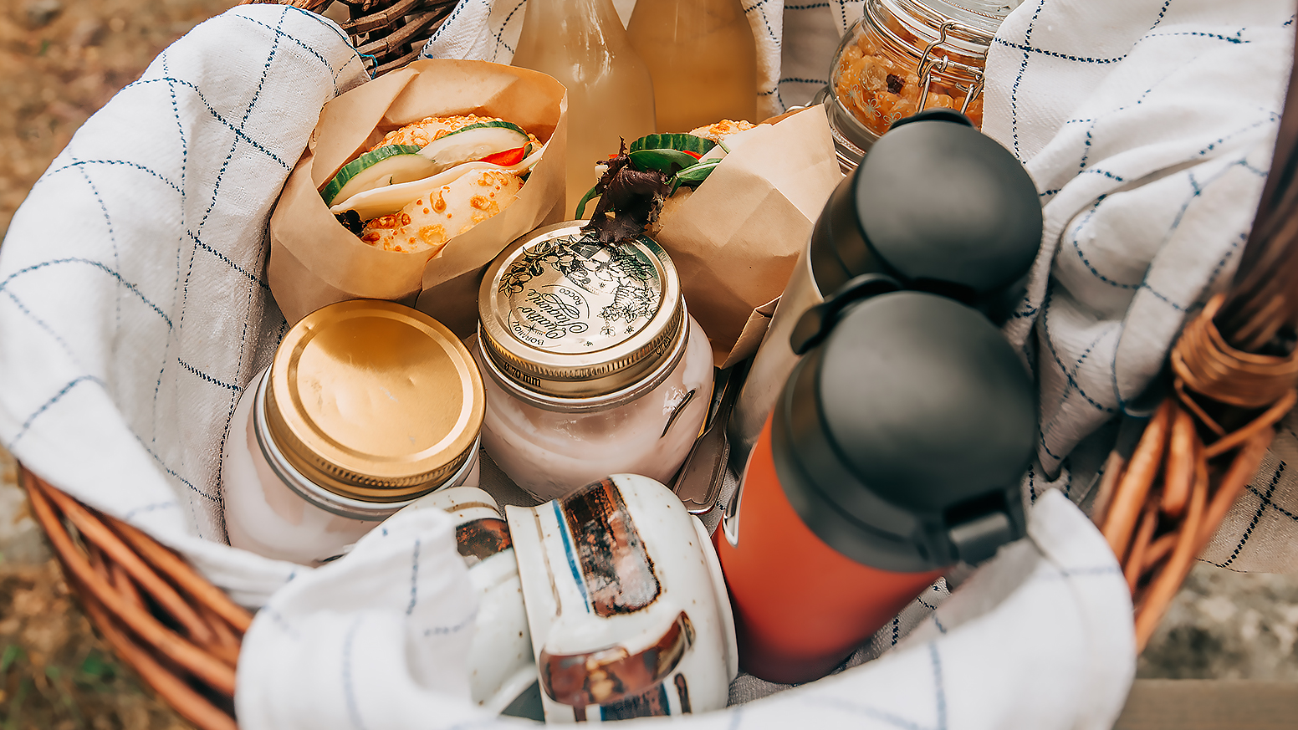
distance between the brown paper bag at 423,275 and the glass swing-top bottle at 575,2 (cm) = 17
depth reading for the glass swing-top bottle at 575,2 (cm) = 52
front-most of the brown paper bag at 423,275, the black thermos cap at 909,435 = black thermos cap
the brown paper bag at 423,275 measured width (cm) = 14
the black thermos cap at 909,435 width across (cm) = 7
